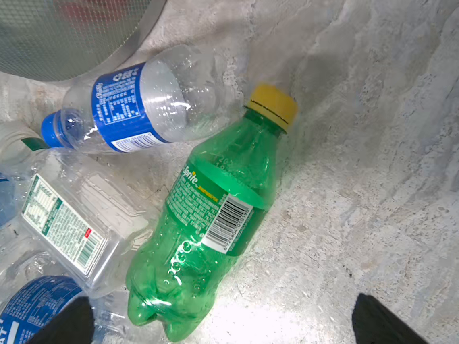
Input: Which is safer from a crop that removes the top part of the photo, the blue-capped bottle seen at (x=167, y=100) or the green bottle seen at (x=223, y=191)?
Output: The green bottle
Input: Trimming the image from the bottom edge upward, which of the yellow cap seen at (x=271, y=102) or the green bottle seen at (x=223, y=191) stays visible longer?
Output: The yellow cap
